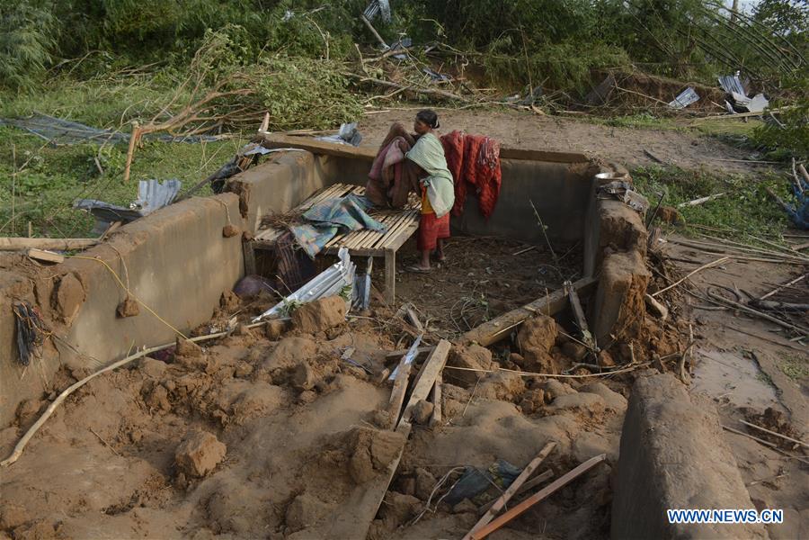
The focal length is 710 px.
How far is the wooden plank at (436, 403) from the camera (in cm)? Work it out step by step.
Opposite edges: (437, 375), (435, 426)
Real span: about 29.0 cm
Apparent span = sqrt((437 - 435)^2 + (426 - 375)^2) = 51 px
Depth = focal length * real span / apparent span = 710 * 29.0 / 51 = 403.7 cm
